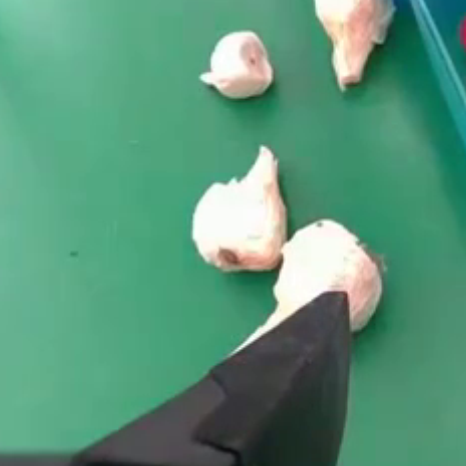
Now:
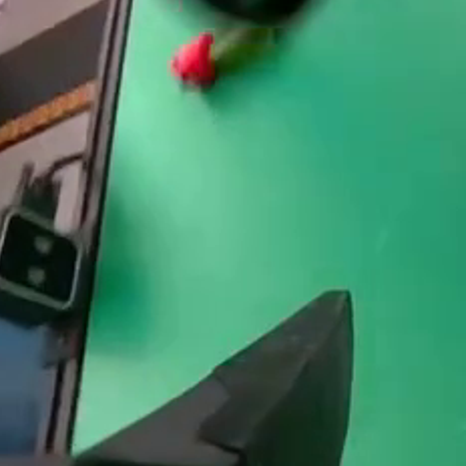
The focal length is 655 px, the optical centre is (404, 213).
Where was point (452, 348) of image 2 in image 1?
[27, 334]
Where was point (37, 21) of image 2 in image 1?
out of view
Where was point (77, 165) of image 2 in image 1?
out of view
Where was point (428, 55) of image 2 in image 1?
[73, 92]
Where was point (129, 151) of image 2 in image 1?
out of view
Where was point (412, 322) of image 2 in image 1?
out of view
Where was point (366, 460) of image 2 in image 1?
out of view
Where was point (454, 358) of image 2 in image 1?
[27, 342]
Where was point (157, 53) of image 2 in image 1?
out of view
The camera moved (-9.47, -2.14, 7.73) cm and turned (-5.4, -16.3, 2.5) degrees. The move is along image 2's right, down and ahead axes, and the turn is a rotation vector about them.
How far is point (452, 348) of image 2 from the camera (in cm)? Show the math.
Same point in image 1: (27, 334)
Lens distortion: small
With the camera's turn undone = (27, 334) rotated by (5.4, 16.3, -2.5) degrees = (252, 272)
Disparity in x = 252 − 452 = -200 px
Pixels from centre = 252 − 404 = -152 px
Depth = (focal length × move right − pixels from centre × move ahead) ÷ disparity = (655 × (-9.47) − (-152) × 7.73) ÷ (-200) = (-6202.85 − (-1174.96)) ÷ (-200) = -5027.89 ÷ (-200) = 25.1 cm
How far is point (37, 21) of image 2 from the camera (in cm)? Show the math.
Same point in image 1: out of view, so can't triangulate
Depth by eye ≈ 279.9 cm
